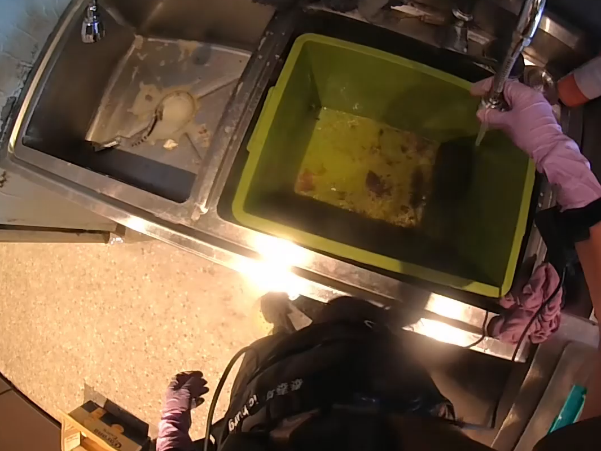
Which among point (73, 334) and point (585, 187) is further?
point (73, 334)

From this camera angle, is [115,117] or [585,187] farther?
[115,117]

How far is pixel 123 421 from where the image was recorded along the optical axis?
1.230m

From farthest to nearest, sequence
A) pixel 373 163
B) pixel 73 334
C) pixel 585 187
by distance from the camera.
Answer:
1. pixel 73 334
2. pixel 373 163
3. pixel 585 187

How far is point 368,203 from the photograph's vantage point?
74.6cm

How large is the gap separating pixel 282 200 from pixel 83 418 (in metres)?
1.304

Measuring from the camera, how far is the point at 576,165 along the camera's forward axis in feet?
0.875

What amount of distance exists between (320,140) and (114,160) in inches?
21.00

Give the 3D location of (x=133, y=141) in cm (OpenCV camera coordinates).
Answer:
(-43.1, -21.7, 80.2)

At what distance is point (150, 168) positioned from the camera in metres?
0.805

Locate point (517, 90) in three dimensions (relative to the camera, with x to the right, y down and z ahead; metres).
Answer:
(0.245, -0.161, 0.323)

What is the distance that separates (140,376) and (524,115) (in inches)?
59.63

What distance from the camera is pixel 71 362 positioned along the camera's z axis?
127.6 centimetres

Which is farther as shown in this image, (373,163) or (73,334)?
(73,334)

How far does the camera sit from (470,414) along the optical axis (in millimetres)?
607

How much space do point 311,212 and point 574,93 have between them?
603 mm

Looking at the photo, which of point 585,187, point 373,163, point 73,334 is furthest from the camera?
point 73,334

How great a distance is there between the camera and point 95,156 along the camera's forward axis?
80.5 centimetres

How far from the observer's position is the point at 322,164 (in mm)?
764

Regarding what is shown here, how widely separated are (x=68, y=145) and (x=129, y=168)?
23.4cm

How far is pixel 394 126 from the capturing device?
0.753m

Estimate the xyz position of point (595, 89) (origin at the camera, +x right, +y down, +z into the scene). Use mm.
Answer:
(502, -249, 407)

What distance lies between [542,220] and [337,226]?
0.472 metres
